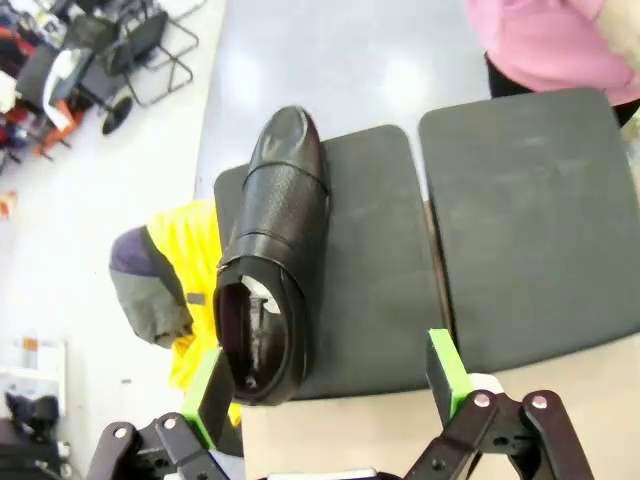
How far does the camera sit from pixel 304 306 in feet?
0.98

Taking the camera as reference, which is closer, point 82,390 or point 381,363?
point 381,363

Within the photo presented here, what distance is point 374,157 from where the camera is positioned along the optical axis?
0.33 meters

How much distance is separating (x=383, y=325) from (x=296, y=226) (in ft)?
0.40

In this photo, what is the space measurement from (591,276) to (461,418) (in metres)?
0.28

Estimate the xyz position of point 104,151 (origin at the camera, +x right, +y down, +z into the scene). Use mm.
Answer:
(-1627, -704, 2330)

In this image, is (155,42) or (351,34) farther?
(155,42)

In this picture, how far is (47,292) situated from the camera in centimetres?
213.3

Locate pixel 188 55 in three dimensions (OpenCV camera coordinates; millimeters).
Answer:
(-982, -1405, 2312)

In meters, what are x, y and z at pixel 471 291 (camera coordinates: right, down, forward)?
(0.135, 0.041, 0.305)

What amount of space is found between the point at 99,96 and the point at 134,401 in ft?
7.46

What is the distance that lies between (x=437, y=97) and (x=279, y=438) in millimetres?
1540

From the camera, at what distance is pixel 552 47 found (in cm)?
34.2

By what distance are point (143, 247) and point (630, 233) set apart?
2.875ft

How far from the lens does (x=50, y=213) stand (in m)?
2.42

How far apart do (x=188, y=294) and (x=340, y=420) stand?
50.7 cm

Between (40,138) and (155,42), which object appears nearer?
(155,42)

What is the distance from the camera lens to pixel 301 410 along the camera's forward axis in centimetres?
40.3

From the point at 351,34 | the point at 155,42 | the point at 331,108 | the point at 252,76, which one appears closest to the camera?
the point at 331,108

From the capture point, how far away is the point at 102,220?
208.0cm

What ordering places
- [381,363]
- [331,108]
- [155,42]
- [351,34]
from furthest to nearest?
[155,42]
[351,34]
[331,108]
[381,363]

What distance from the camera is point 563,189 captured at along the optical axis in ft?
0.92

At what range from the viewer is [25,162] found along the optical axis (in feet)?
10.03
